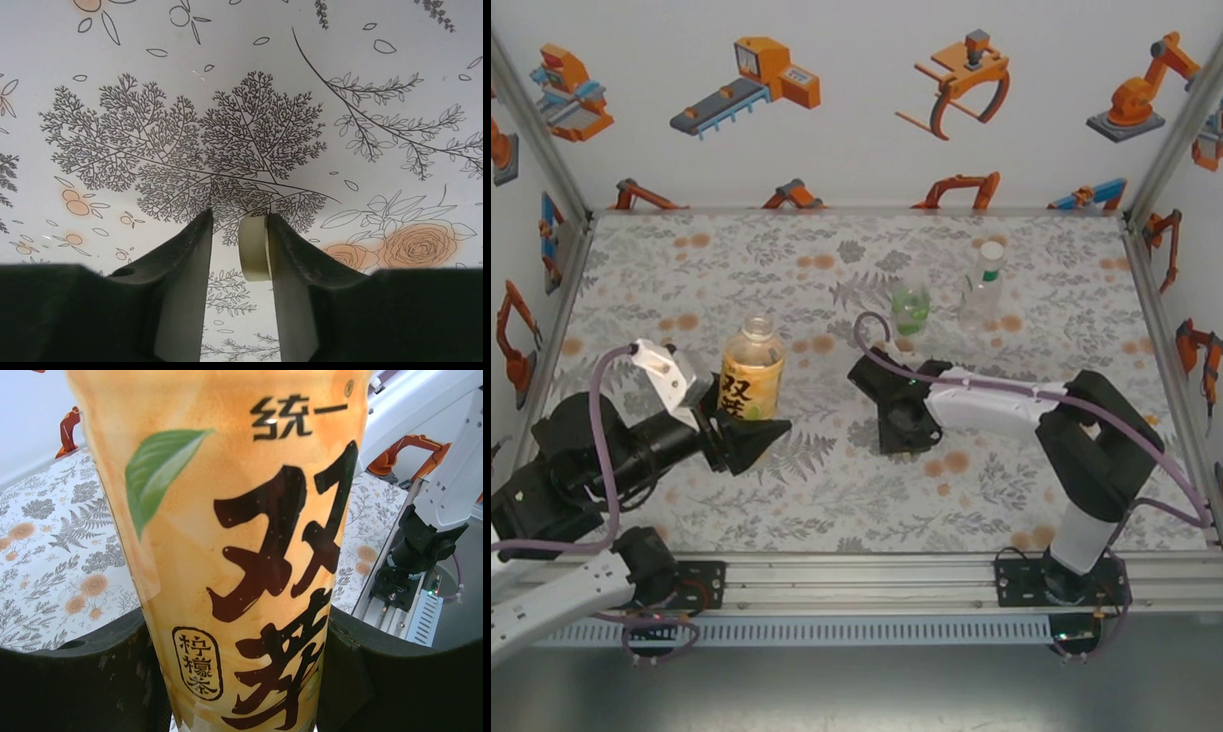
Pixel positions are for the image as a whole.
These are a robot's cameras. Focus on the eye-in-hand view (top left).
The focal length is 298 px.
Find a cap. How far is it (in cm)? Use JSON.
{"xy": [255, 250], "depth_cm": 13.5}
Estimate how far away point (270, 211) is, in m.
0.147
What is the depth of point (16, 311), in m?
0.031
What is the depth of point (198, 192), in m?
0.142
